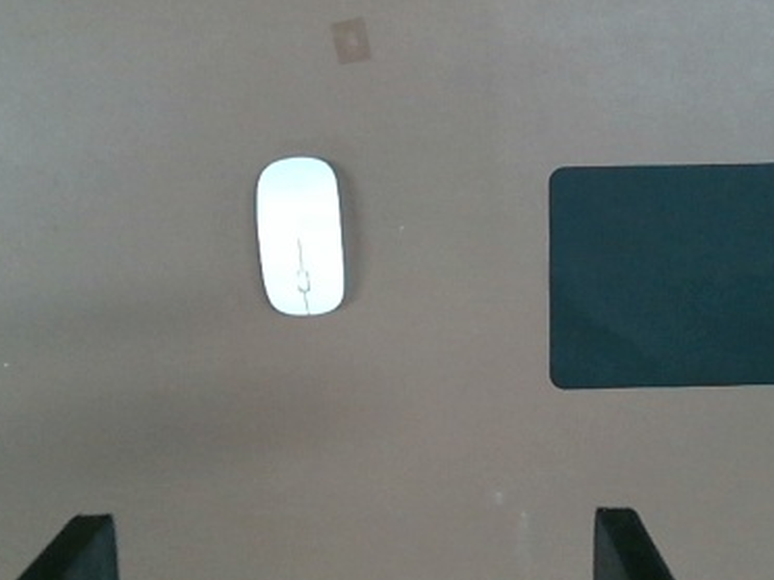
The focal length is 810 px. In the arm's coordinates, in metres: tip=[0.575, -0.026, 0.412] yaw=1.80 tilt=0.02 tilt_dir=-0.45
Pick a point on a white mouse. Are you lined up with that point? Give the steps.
White mouse: at (300, 227)
Where the gripper would land: (404, 246)
Error right in the image ≈ -0.072 m
Error up in the image ≈ 0.017 m
Image right, in the arm's axes = (cos(yaw), sin(yaw)) = (cos(1.80), sin(1.80)) = (-0.227, 0.974)
Image up, in the arm's axes = (-sin(yaw), cos(yaw)) = (-0.974, -0.227)
Move = error right × image right + error up × image up = -0.072 × (-0.227, 0.974) + 0.017 × (-0.974, -0.227) = (0.000, -0.074) m
Target = tip + move = (0.575, -0.026) + (0.000, -0.074) = (0.575, -0.100) m
Distance to move = √(0.000² + (-0.074)²) = 0.074 m
Lined up (within 0.02 m)? 0.074 ≥ 0.02, so no
